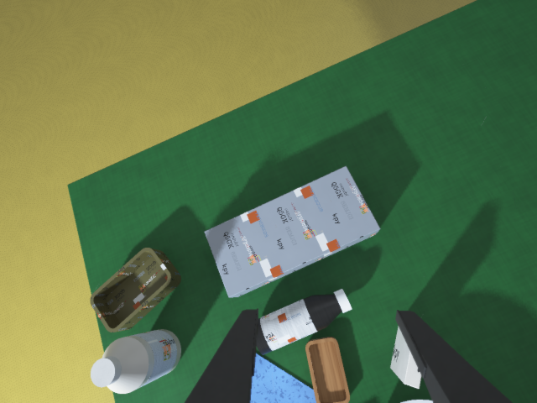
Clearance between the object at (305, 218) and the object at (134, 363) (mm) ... 111 millimetres
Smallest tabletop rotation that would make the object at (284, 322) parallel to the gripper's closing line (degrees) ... 23°
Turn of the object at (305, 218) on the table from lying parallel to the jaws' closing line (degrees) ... 24°
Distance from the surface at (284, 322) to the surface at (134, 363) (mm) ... 191 millimetres
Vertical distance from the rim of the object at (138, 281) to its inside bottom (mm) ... 32 millimetres
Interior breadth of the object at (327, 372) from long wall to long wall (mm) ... 36 millimetres
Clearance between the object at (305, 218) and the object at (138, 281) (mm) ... 74 millimetres
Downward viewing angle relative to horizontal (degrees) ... 72°
